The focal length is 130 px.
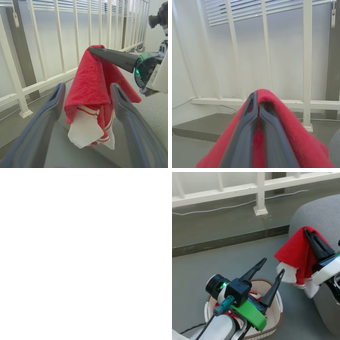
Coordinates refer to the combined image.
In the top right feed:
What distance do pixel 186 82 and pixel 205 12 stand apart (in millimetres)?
524

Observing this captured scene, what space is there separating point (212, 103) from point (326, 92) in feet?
2.66

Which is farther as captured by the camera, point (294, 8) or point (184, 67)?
point (184, 67)

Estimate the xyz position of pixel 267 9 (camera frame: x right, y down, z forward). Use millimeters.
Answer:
(65, -430, 757)

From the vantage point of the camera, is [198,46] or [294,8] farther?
[198,46]

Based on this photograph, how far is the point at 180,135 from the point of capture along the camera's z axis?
3.276 ft

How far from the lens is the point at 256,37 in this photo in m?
0.96

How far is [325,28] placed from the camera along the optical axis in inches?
32.02

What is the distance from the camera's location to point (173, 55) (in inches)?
35.36

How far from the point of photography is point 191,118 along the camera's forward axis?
1068 millimetres

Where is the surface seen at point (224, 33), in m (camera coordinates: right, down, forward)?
(-0.239, -0.383, 0.995)

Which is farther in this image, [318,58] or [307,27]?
[318,58]

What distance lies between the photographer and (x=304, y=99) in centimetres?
74.0

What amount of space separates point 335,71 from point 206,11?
94.8cm

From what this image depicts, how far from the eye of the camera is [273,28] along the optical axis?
0.90 meters

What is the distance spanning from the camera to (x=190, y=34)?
90.6cm

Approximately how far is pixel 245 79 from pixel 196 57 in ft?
1.37
